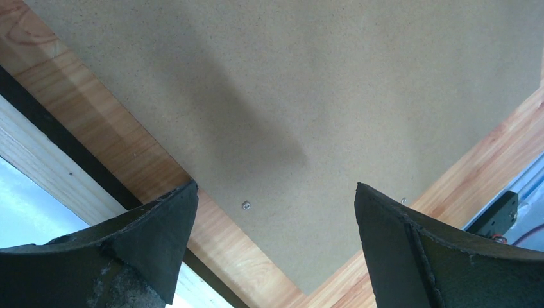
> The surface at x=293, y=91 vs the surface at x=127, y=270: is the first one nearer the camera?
no
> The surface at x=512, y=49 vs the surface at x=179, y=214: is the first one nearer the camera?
no
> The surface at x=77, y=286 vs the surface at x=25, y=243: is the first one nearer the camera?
yes
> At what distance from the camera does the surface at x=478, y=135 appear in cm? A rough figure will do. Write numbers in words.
twenty-seven centimetres
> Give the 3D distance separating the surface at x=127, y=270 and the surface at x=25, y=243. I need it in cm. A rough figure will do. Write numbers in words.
eight centimetres
